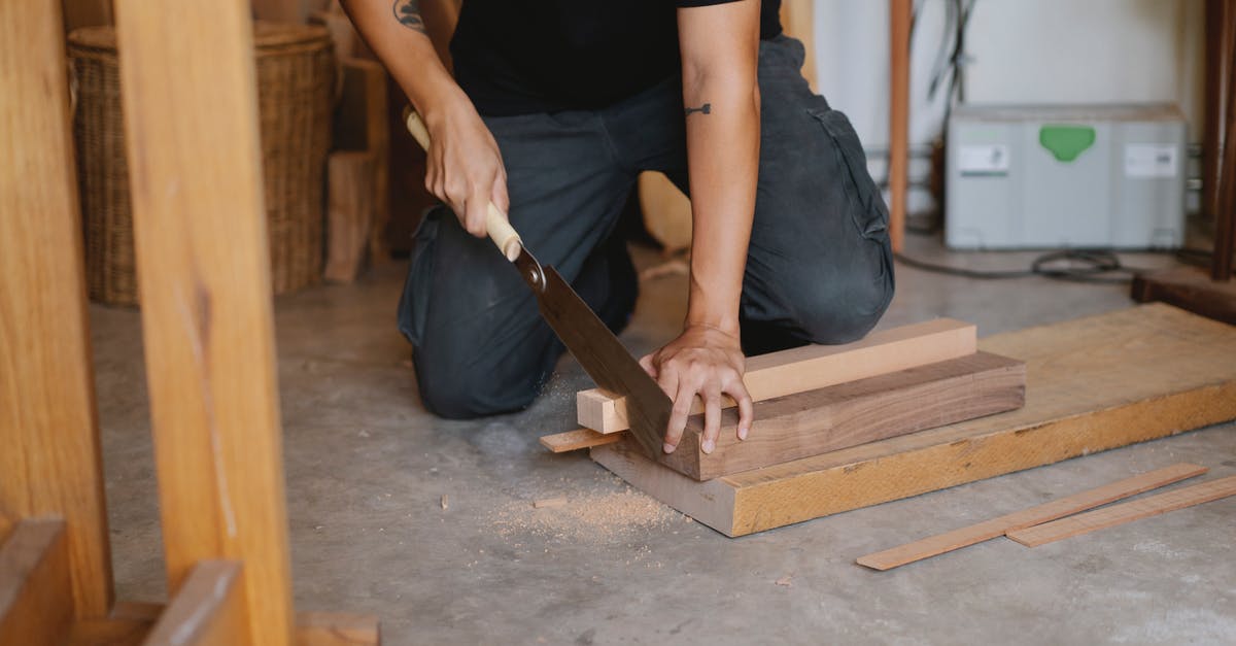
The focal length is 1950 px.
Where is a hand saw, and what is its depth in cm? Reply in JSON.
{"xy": [580, 327], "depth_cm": 217.5}
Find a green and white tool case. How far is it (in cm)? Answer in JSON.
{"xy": [1065, 177], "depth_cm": 325.3}
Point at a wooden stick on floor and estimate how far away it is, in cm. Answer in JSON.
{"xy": [1028, 516], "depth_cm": 213.9}
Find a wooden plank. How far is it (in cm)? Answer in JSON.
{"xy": [816, 367], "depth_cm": 224.3}
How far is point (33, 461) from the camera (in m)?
1.762
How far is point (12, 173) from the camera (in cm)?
170.8
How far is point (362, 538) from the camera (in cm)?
213.8
